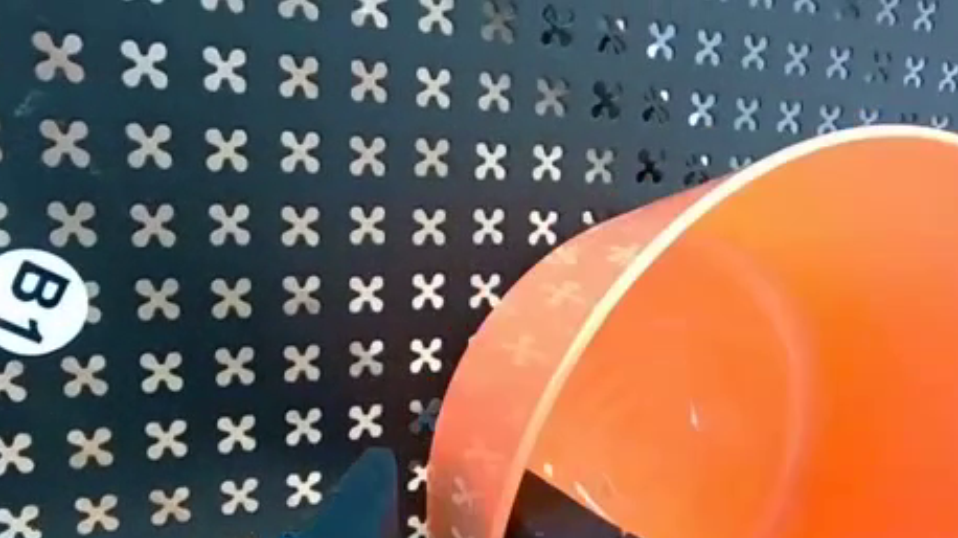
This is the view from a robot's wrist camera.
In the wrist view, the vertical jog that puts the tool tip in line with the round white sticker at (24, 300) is 3.1 cm up.
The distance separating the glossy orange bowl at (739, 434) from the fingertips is 7.4 cm.
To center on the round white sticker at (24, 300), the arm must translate left.
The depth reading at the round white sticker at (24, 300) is 9.8 cm.
